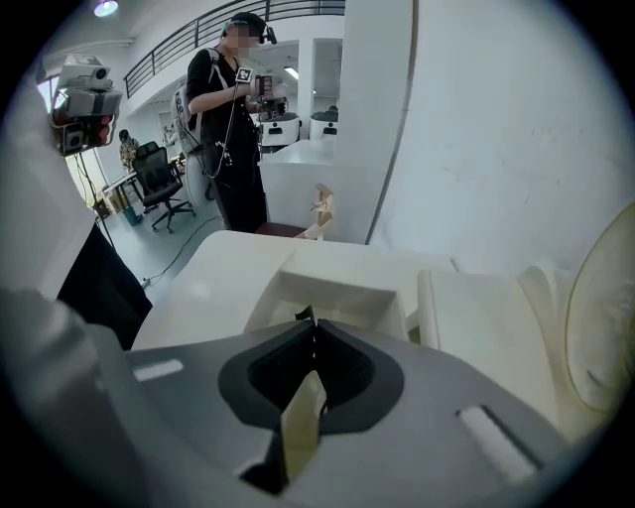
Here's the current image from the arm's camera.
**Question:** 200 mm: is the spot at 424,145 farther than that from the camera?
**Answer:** yes

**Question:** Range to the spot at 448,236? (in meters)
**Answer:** roughly 0.255 m

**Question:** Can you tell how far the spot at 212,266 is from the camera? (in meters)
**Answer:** roughly 0.218 m

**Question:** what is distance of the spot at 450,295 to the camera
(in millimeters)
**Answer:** roughly 81 mm

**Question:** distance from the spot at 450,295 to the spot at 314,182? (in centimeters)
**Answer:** roughly 74.6 cm

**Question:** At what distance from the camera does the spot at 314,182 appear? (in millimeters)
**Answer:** roughly 714 mm

